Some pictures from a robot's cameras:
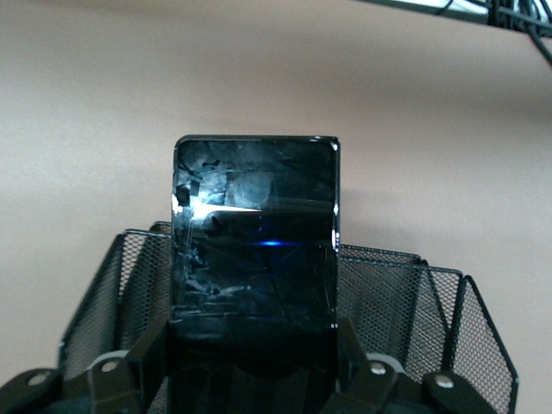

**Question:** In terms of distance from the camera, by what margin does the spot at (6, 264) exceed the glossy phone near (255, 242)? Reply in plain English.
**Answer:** Something like 12.9cm.

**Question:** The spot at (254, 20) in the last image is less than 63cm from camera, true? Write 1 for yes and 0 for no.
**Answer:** 1

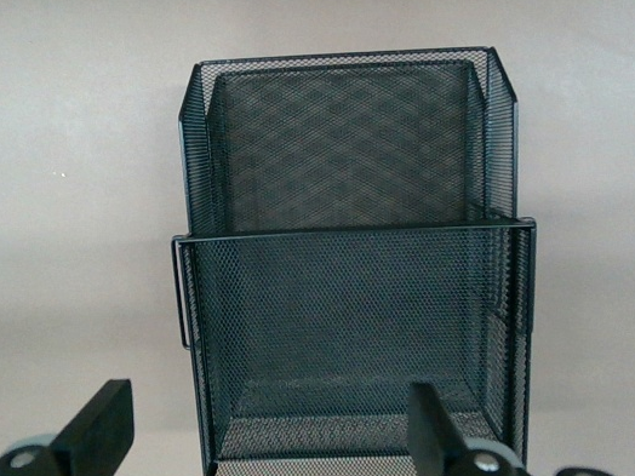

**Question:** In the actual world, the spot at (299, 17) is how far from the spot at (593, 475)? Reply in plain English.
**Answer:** I'd say 43.5cm.

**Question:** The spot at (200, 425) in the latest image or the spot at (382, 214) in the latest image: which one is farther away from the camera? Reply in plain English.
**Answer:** The spot at (382, 214) in the latest image, it's more distant.

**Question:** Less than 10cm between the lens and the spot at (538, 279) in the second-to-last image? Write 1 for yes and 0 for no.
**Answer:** 0

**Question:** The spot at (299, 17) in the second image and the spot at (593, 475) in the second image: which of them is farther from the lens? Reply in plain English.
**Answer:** Looks like the spot at (299, 17) in the second image.

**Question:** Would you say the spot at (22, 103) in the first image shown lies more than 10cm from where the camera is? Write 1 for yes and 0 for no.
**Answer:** 1

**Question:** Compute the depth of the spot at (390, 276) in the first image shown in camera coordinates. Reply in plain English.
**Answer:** I'd estimate 30.5cm.

